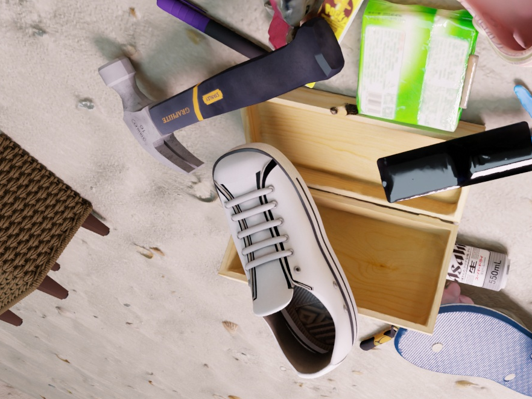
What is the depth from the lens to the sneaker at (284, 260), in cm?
54.0
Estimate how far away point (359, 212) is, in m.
0.545
